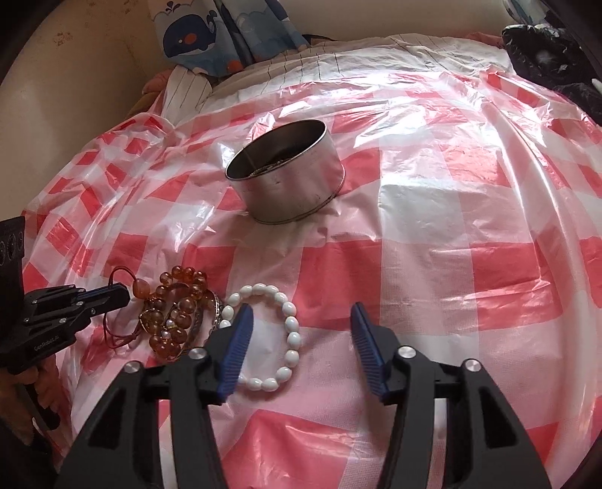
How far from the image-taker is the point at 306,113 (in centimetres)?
29.8

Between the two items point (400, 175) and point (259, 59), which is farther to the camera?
point (259, 59)

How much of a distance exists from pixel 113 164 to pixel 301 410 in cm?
60.2

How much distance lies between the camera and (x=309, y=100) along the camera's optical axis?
0.344m

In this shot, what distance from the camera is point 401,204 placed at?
0.482 feet

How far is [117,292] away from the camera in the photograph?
15.1cm

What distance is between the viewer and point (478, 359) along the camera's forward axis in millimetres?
80

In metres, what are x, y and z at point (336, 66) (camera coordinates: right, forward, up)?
(0.095, 0.483, 0.511)

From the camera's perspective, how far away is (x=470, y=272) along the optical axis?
4.20 inches

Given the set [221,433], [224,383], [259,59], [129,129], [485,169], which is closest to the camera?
[224,383]

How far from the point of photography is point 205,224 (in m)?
0.213

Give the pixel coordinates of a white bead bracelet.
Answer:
[291,338]

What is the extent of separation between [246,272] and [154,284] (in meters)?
0.094

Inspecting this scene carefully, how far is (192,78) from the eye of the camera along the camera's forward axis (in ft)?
1.905

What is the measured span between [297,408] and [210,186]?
239mm

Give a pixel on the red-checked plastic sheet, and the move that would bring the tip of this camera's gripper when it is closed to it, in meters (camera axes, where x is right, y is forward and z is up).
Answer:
[432, 225], offset (0.082, 0.002, 0.053)

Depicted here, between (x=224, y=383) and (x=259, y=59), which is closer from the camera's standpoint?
(x=224, y=383)

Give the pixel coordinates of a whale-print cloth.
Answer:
[196,34]

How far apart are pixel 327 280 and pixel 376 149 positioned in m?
0.139

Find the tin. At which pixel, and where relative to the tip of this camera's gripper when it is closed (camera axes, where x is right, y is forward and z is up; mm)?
(294,192), offset (-7, 39, 81)

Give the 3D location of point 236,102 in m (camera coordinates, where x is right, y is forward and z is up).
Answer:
(-0.190, 0.541, 0.427)
